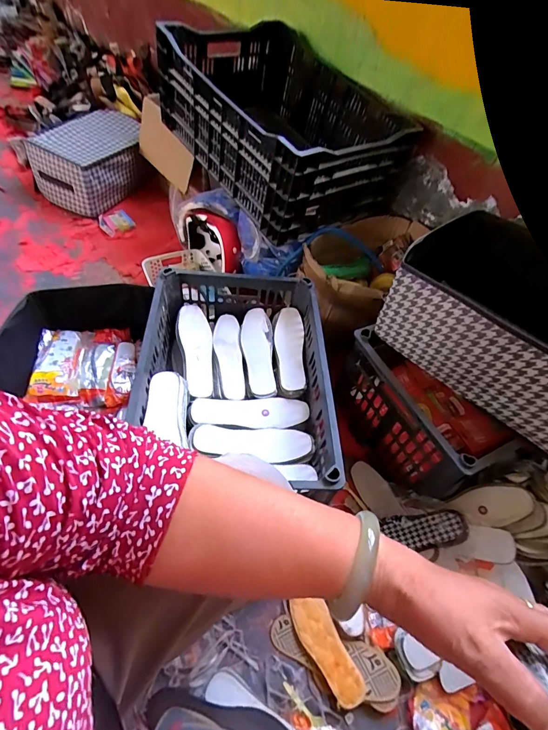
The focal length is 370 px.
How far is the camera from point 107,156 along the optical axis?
129.7 cm

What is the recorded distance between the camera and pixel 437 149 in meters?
0.943

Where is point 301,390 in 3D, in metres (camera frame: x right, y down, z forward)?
(0.058, 0.053, 0.777)

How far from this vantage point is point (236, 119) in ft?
2.629

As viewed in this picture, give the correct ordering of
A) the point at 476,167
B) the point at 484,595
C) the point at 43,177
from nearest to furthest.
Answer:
the point at 484,595 < the point at 476,167 < the point at 43,177

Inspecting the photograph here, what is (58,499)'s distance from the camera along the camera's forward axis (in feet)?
0.709

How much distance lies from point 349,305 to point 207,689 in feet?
2.621

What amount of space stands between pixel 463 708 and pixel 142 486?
2.443ft

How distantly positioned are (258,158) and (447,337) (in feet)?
2.044

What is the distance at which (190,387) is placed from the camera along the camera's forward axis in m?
0.762

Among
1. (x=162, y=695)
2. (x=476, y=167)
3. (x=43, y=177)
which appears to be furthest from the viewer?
(x=43, y=177)

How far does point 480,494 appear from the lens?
70.0 centimetres

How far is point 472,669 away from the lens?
0.204 meters

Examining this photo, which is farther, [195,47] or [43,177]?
[43,177]

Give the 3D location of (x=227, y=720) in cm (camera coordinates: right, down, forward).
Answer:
(-7.4, 55.9, 58.6)

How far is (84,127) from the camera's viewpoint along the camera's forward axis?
1284 millimetres

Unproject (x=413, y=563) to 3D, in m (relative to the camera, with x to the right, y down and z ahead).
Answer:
(0.094, 0.134, 0.251)

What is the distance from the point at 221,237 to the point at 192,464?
94.5 cm

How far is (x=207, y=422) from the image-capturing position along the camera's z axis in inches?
28.73

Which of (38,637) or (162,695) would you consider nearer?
(38,637)

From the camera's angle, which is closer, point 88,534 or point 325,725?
point 88,534

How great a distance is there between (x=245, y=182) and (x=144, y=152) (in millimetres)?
605

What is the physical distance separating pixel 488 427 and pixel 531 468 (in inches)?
7.11
